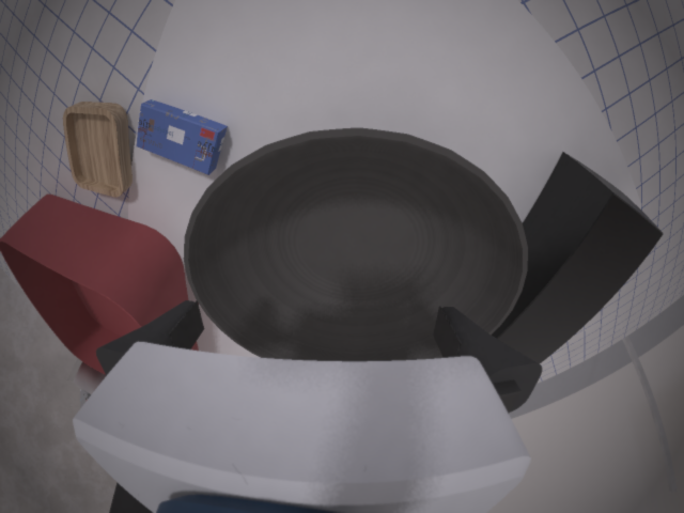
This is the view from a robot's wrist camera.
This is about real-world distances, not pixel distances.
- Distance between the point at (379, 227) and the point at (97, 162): 220 mm
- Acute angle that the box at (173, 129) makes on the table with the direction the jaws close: 26°
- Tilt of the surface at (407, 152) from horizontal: 57°
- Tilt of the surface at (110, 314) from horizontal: 0°
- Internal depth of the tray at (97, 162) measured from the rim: 8 mm
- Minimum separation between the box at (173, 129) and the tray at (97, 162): 16 mm
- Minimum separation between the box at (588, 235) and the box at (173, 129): 204 mm
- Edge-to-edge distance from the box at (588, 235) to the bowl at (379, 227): 15 mm
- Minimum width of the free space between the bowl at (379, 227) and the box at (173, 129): 30 mm
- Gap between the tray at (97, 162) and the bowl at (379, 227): 89 mm
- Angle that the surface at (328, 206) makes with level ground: 1°
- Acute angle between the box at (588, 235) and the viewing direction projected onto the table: 8°
